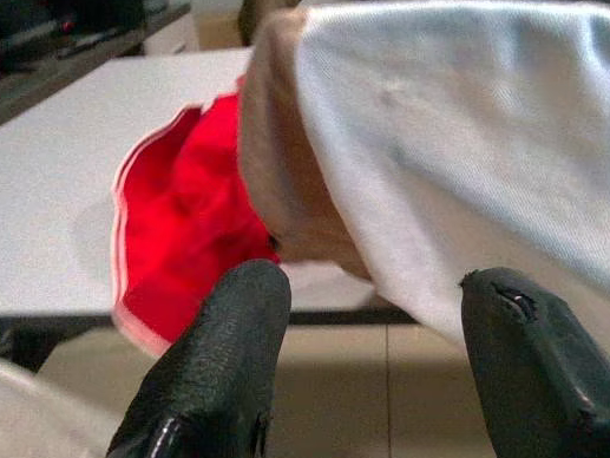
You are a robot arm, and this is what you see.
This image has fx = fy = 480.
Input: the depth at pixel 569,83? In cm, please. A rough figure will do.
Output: I'd say 16 centimetres.
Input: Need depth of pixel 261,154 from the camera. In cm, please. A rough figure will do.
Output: Pixel 261,154 sits about 21 centimetres away.
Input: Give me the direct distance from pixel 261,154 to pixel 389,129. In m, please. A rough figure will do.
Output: Around 0.06 metres, point to point.
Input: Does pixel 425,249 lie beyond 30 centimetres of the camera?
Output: no
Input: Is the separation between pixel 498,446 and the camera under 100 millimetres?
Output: yes
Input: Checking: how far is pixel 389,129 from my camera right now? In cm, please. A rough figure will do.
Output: Around 18 centimetres.
